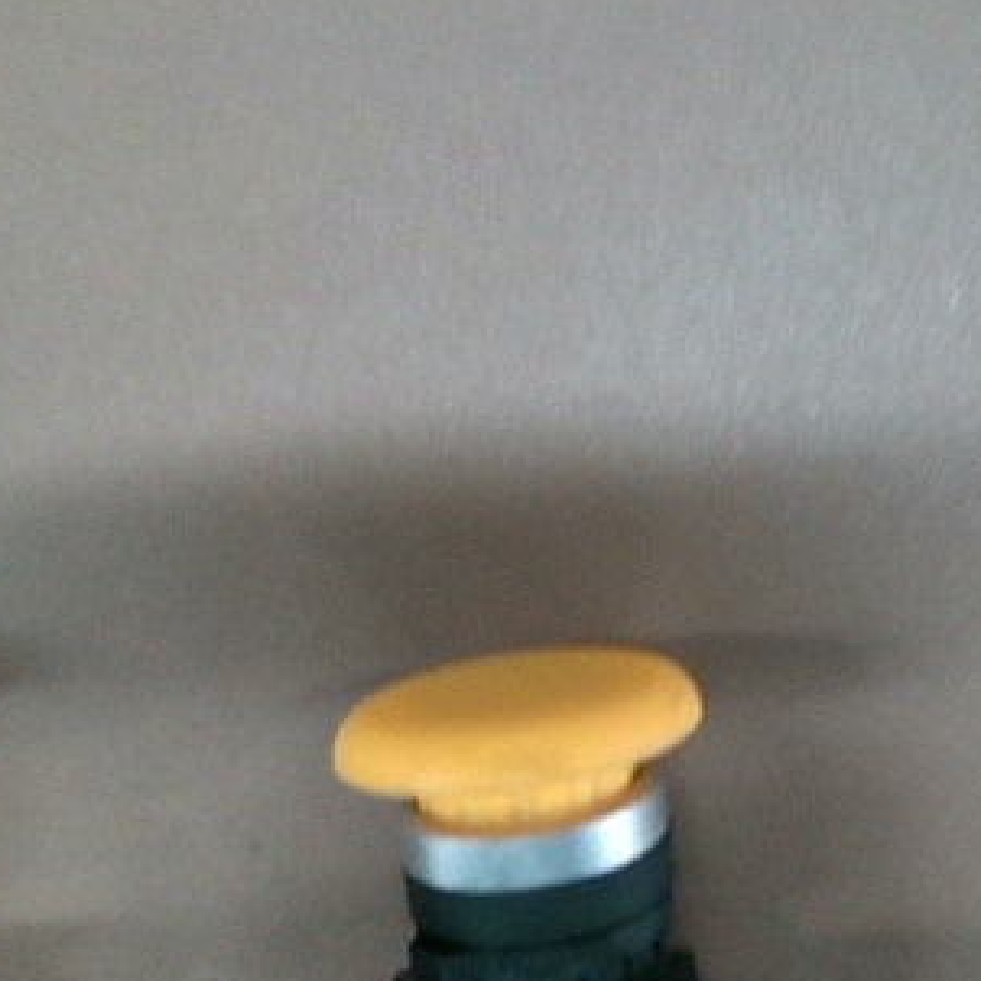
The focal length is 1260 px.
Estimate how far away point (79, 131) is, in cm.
14.5
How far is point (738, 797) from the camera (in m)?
0.156
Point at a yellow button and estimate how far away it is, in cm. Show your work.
Pixel: (514, 742)
Endpoints: (346, 779), (698, 701)
Span in pixels = sqrt((698 - 346)^2 + (779 - 701)^2) = 361 px
Physical span: about 3.8 cm
Distance from the camera = focal length * physical span / span in pixels = 1260 * 3.8 / 361 = 13.3 cm
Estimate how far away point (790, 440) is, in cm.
14.9
